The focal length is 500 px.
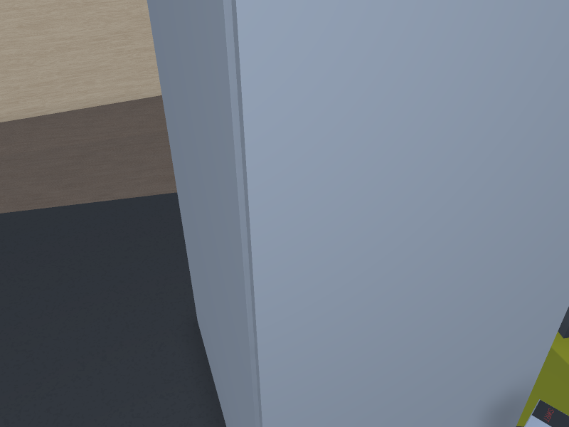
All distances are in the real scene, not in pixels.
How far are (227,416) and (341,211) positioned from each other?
0.443m

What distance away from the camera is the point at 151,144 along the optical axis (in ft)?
9.155

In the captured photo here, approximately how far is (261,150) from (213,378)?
579mm

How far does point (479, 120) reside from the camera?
28.2 cm

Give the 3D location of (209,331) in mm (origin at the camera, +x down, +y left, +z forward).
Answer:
(151, 96, 644)

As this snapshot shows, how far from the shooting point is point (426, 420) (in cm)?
45.7

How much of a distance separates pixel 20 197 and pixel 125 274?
1.706m

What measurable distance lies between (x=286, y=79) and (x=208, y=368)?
0.631 metres

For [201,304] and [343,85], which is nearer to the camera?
[343,85]

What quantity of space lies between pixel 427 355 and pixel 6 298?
0.794 metres

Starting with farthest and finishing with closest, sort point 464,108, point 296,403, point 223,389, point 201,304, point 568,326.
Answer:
point 568,326
point 201,304
point 223,389
point 296,403
point 464,108

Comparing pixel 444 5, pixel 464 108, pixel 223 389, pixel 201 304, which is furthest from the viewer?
pixel 201 304

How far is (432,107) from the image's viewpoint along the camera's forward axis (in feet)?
0.873

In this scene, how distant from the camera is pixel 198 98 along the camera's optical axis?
0.331 m

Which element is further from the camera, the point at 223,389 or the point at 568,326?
the point at 568,326

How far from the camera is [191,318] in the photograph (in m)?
0.858

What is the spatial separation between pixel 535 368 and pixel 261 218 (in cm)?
35.1

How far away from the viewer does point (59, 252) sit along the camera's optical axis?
1.007m

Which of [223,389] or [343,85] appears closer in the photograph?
[343,85]

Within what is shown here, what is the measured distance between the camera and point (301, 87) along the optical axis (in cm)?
23.5

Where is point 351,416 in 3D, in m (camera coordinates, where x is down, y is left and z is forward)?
(0.166, -0.054, 0.410)

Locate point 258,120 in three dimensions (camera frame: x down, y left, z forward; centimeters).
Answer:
(-4.4, 1.2, 23.7)

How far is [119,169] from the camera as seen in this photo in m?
2.567
